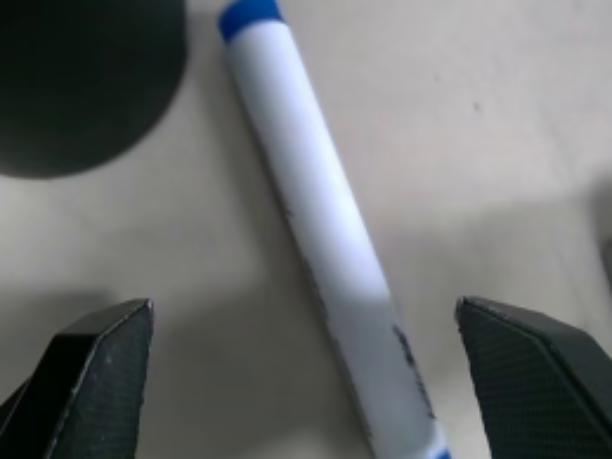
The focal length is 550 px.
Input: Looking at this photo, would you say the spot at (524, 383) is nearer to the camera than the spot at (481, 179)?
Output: Yes.
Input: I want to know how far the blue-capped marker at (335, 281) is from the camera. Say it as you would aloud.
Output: Ten centimetres.
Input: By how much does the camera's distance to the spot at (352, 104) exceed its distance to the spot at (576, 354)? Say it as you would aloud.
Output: Five centimetres.
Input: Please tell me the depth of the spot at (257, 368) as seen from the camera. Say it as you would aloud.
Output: Ten centimetres.
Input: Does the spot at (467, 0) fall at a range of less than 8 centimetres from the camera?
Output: No.
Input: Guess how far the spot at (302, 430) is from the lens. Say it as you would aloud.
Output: Ten centimetres.
